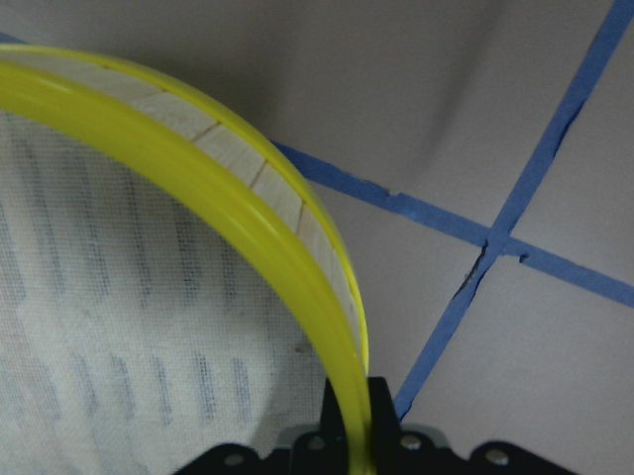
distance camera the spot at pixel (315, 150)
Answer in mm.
It's roughly 192 mm from the lens.
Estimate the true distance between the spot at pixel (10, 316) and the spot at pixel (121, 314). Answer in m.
Roughly 0.042 m in a straight line.
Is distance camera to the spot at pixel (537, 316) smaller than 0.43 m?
Yes
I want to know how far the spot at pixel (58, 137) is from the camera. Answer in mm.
Estimated at 144 mm.
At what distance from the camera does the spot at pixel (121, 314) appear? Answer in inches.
It's roughly 7.0 in from the lens.
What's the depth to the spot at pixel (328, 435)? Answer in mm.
Around 117 mm.
